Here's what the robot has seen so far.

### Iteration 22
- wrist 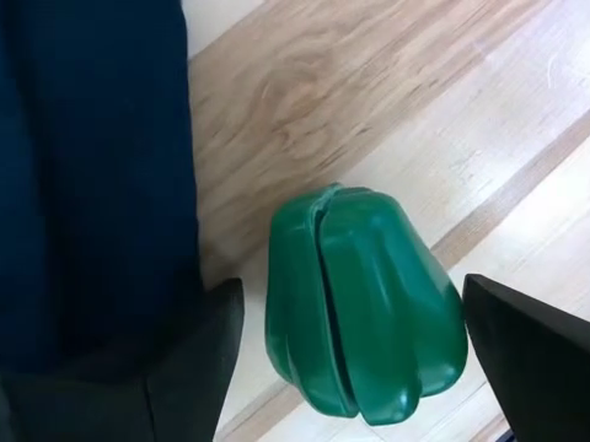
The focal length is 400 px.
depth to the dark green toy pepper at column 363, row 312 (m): 0.09
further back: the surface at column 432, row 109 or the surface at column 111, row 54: surface at column 432, row 109
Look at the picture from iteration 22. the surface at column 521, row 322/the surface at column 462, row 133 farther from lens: surface at column 462, row 133

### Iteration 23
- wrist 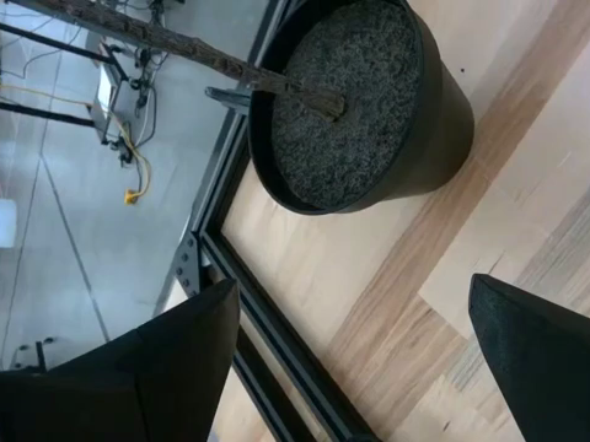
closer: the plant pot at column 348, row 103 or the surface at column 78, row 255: plant pot at column 348, row 103
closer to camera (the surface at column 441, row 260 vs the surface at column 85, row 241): surface at column 441, row 260
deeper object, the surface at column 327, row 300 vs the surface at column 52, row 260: surface at column 52, row 260

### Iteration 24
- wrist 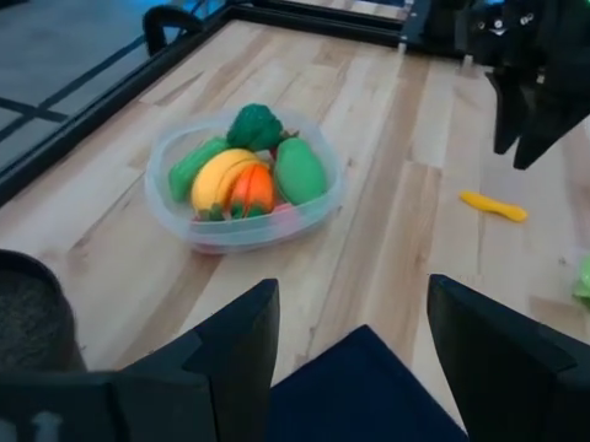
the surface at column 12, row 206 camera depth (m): 0.40
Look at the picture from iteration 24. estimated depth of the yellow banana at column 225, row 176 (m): 0.38

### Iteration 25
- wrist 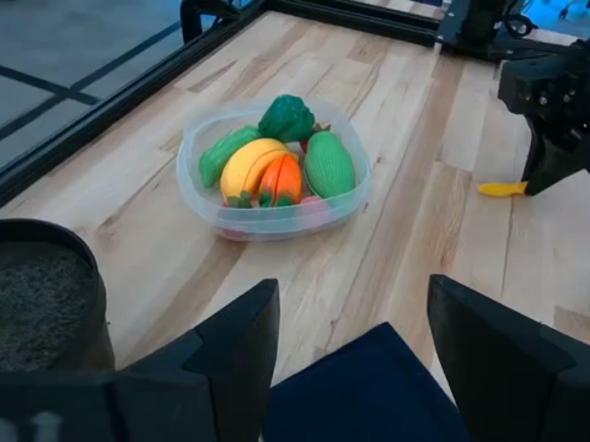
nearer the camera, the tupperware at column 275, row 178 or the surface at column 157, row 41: tupperware at column 275, row 178
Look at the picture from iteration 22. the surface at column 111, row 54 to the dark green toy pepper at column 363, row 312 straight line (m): 0.07
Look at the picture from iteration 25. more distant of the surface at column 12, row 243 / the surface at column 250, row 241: surface at column 250, row 241
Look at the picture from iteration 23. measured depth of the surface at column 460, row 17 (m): 0.26
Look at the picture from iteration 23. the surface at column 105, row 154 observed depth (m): 3.40
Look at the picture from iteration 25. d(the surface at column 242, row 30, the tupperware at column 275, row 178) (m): 0.42
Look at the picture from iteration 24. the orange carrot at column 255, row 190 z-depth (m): 0.36
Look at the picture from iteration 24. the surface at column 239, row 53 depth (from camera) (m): 0.64
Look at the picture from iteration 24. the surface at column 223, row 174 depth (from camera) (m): 0.38
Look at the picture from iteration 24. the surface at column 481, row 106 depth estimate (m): 0.54
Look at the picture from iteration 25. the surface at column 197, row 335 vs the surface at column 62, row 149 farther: surface at column 62, row 149
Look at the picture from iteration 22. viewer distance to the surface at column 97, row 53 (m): 0.07
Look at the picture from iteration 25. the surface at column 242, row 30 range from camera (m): 0.67
